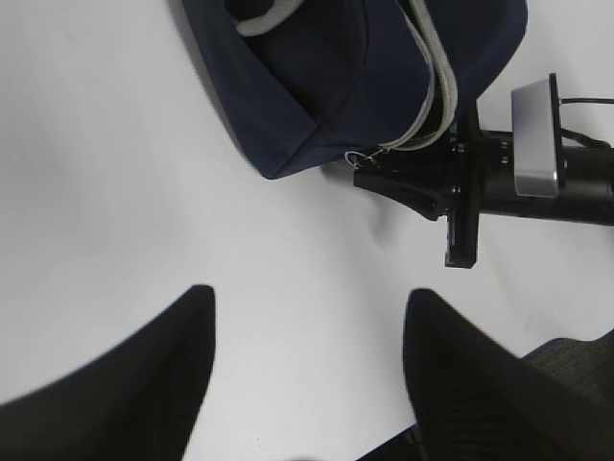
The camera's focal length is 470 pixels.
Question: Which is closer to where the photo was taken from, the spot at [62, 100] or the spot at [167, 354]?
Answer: the spot at [167, 354]

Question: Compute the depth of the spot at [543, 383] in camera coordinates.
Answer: 77mm

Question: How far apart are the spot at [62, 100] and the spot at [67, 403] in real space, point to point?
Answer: 354mm

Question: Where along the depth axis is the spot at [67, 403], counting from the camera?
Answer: 65mm

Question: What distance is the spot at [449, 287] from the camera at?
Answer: 434mm

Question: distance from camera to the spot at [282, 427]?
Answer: 369mm

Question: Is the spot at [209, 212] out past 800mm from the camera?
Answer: no

